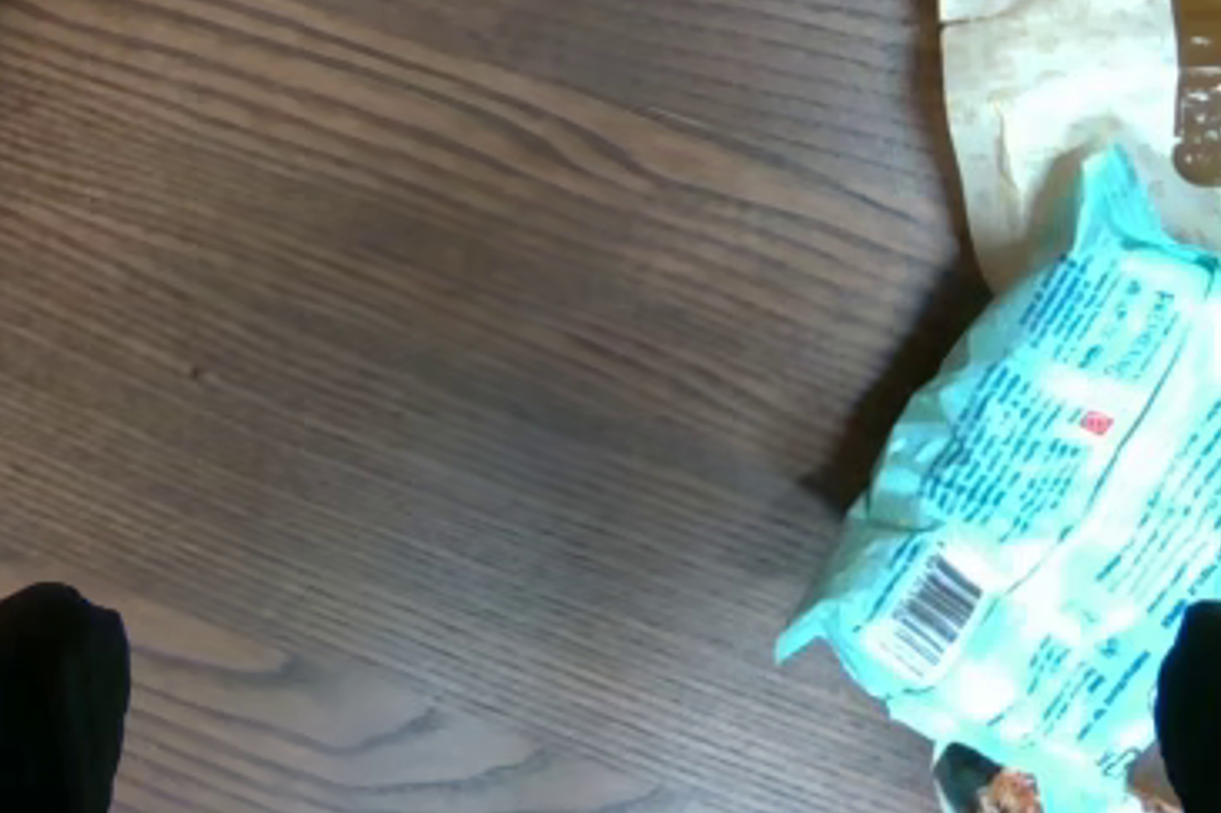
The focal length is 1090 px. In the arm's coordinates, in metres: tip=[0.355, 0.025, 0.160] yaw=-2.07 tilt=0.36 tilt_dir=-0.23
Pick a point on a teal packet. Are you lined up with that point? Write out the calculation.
Teal packet: pixel (1135, 436)
Going straight down, the gripper lands at: (691, 330)
Gap right in the picture ~ 0.088 m
Gap up in the picture ~ -0.010 m
Picture right, in the arm's axes = (cos(yaw), sin(yaw)) = (cos(-2.07), sin(-2.07)) = (-0.479, -0.878)
Picture up, in the arm's axes = (-sin(yaw), cos(yaw)) = (0.878, -0.479)
Move = gap right * picture right + gap up * picture up = 0.088 * (-0.479, -0.878) + (-0.010) * (0.878, -0.479) = (-0.051, -0.072) m
Target = tip + move = (0.355, 0.025) + (-0.051, -0.072) = (0.304, -0.047) m
Distance to move = sqrt((-0.051)**2 + (-0.072)**2) = 0.088 m
Lined up (within 0.02 m)? 0.088 >= 0.02, so no
